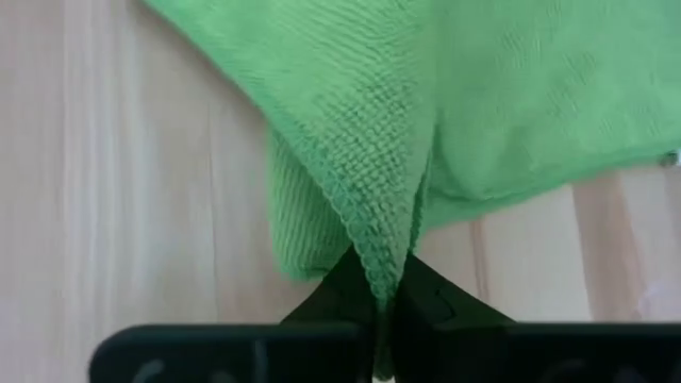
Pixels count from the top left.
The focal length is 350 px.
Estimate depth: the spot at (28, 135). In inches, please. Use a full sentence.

Along the camera's viewing axis, the spot at (28, 135) is 4.4 in out.

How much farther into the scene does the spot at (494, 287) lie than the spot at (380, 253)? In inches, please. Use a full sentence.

Compared with the spot at (380, 253), the spot at (494, 287) is farther from the lens by 1.6 in.

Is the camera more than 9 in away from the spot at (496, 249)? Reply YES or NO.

NO.

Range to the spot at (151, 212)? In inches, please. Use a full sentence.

The range from the camera to the spot at (151, 212) is 4.5 in.

